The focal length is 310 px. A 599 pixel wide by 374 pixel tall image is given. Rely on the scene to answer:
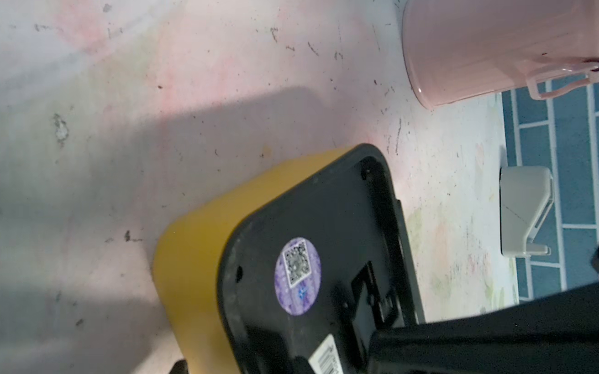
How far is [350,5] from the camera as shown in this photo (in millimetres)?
201

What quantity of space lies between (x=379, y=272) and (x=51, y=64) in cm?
13.7

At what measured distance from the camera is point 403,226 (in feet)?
0.491

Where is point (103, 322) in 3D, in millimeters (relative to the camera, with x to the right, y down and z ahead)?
(-58, 38, 82)

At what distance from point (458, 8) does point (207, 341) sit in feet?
0.848

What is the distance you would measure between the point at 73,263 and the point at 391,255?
124 millimetres

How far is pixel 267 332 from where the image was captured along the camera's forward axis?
87 millimetres

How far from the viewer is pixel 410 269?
15.2cm

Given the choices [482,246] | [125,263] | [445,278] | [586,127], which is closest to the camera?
[125,263]

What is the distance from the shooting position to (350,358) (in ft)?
0.392

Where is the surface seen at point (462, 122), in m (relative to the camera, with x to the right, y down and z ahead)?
(0.170, -0.065, 0.372)

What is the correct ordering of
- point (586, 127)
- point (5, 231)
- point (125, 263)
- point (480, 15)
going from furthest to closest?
point (586, 127) > point (480, 15) > point (125, 263) > point (5, 231)

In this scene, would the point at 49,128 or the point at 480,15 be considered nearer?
the point at 49,128

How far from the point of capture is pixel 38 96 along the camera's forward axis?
71 millimetres

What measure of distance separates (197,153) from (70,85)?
0.045 metres

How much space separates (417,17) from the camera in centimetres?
25.4

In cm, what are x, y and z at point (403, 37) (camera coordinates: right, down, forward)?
(7.7, -10.9, 25.9)

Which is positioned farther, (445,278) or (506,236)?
(506,236)

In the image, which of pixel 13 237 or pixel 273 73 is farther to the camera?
pixel 273 73

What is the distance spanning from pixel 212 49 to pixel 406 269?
12.1cm

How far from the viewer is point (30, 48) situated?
7.0 centimetres

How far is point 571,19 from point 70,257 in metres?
0.279

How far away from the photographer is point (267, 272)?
3.48 inches
